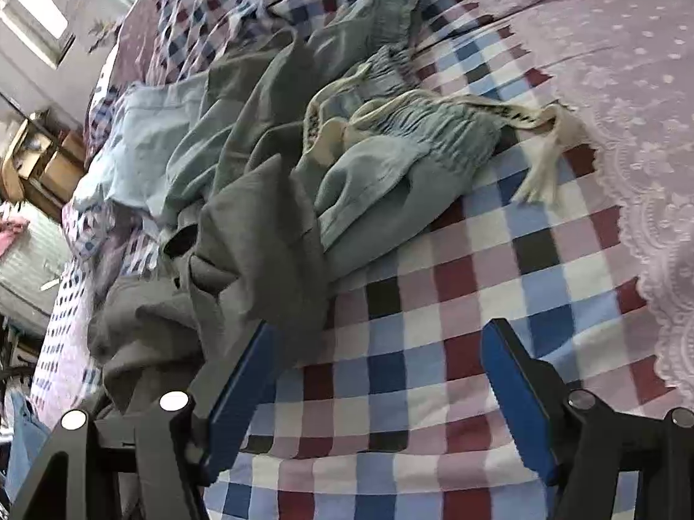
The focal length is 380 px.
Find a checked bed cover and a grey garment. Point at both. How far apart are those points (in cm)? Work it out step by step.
Checked bed cover: at (377, 477), depth ≈ 16.4 cm
Grey garment: at (380, 174), depth ≈ 23.2 cm
Gap across the image ≈ 16.1 cm
Depth gap = 23.2 - 16.4 = 6.8 cm
Straight-line distance = √(gap across the image² + depth gap²) = √(16.1² + 6.8²) = 17.5 cm
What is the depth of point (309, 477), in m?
0.18
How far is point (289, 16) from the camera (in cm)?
48.1
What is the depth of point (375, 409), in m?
0.20
